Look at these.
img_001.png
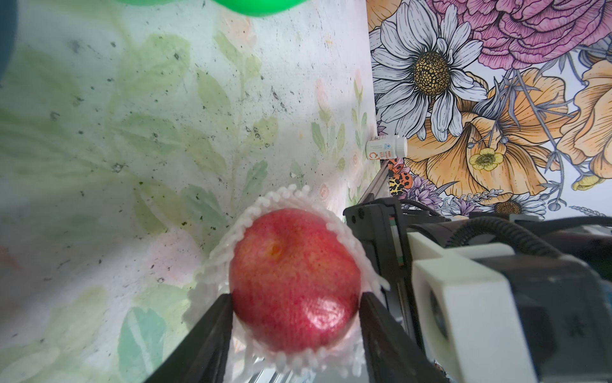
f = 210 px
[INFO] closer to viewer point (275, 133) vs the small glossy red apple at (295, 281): The small glossy red apple at (295, 281)
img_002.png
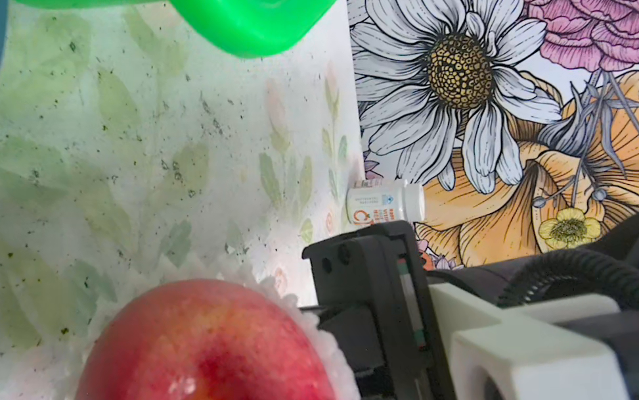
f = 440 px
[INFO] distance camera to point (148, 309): 81 mm
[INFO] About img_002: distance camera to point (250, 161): 317 mm
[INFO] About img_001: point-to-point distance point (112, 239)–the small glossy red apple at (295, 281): 108 mm
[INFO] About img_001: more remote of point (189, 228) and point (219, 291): Point (189, 228)
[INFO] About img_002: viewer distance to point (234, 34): 99 mm
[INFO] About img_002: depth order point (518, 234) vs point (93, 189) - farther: Point (518, 234)
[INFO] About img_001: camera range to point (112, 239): 118 mm
